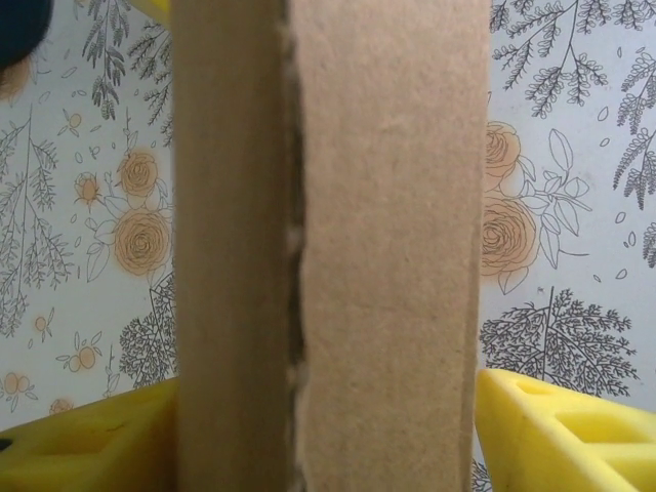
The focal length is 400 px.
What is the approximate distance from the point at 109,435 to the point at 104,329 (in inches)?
7.67

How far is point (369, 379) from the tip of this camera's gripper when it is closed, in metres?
0.04

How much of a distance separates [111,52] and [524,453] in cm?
30.4

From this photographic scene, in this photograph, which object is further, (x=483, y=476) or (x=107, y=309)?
(x=107, y=309)

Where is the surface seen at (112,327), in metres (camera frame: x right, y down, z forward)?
(-0.131, 0.048, 0.236)

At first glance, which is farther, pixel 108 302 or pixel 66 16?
pixel 66 16

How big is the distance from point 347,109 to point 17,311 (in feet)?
0.96

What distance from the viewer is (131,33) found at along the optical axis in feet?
0.83

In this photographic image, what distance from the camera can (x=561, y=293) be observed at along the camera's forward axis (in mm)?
177

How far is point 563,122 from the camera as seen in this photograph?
0.18 meters

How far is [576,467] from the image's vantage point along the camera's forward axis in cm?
5.6

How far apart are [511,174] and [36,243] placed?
11.33 inches

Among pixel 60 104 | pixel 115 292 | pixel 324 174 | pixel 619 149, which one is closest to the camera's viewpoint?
pixel 324 174

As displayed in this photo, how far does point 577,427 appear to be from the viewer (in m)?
0.07

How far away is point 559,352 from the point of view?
0.575ft

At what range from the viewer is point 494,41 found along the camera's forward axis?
0.639 feet

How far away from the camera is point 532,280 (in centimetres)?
18.1

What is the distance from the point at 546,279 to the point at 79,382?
26.5 cm

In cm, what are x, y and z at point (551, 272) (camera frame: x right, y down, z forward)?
(9.9, 1.1, 17.9)

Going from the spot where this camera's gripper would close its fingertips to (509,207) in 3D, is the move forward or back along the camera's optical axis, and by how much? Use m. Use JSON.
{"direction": "forward", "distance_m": 0.092}

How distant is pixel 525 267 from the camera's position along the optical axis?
0.18 meters

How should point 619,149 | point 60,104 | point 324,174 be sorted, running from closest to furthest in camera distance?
1. point 324,174
2. point 619,149
3. point 60,104

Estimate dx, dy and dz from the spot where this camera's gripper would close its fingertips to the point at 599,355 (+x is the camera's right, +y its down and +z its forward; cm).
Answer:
(11.4, 1.3, 7.8)

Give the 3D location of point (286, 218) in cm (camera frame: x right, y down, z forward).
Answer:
(-0.6, -0.4, 5.3)

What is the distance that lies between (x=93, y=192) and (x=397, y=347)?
9.93 inches

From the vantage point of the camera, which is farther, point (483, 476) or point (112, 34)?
point (112, 34)

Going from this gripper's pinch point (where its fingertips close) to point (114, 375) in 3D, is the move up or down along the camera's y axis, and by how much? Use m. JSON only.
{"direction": "down", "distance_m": 0.042}
